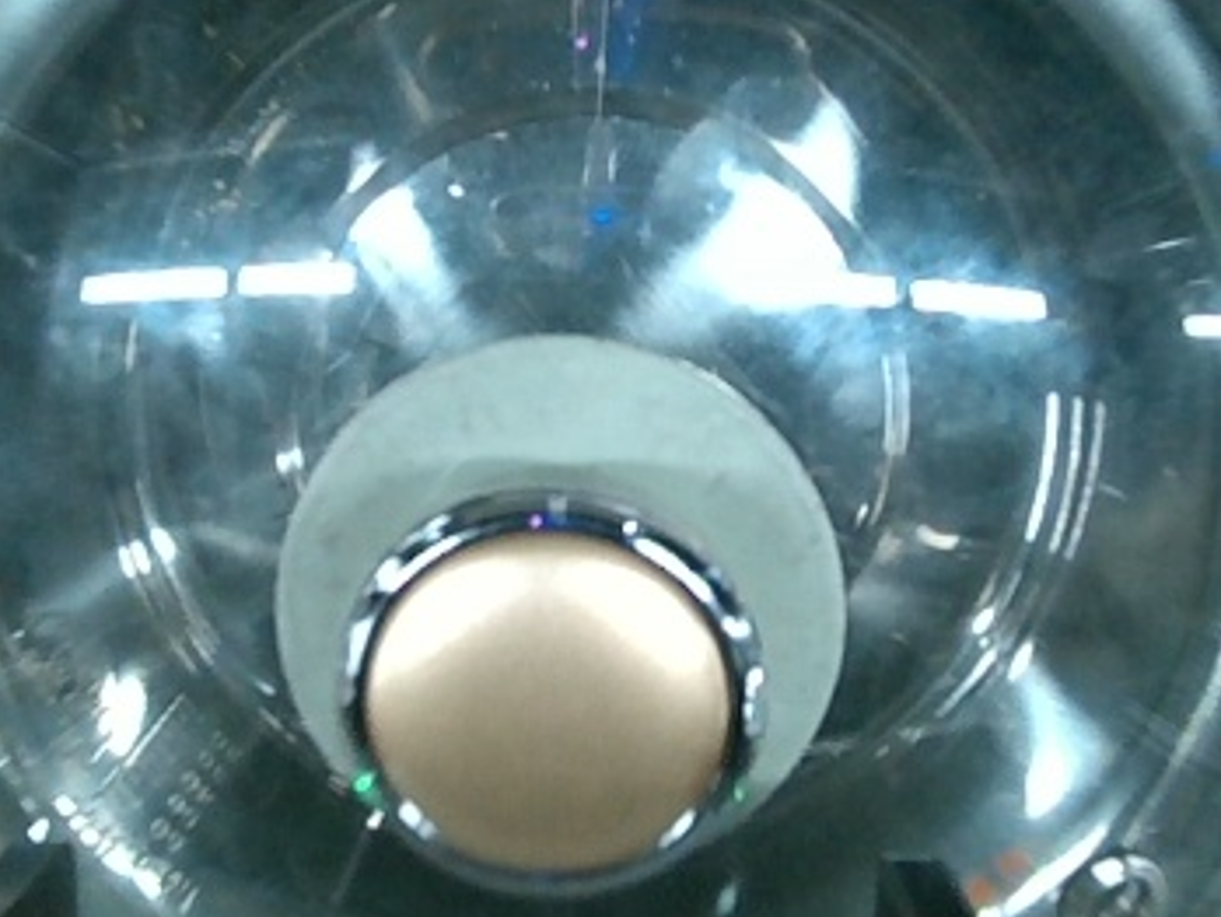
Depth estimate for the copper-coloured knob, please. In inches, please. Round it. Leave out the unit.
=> 5
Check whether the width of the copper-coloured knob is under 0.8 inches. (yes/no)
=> no
